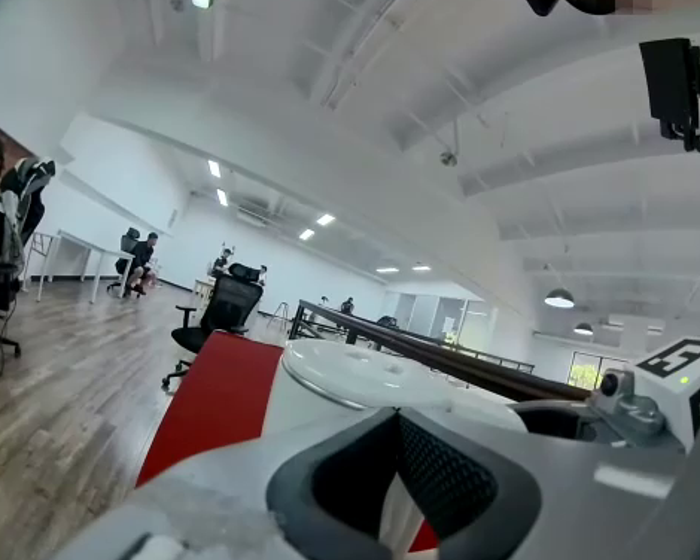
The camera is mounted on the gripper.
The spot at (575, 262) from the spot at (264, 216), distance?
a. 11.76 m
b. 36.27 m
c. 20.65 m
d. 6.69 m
d. 6.69 m
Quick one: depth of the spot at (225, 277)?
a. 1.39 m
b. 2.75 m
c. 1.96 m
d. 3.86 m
c. 1.96 m
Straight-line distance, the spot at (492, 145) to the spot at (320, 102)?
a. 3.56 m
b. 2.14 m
b. 2.14 m
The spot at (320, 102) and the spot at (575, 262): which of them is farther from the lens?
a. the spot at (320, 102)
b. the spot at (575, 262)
b. the spot at (575, 262)
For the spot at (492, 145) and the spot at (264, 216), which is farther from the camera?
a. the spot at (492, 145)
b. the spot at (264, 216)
b. the spot at (264, 216)
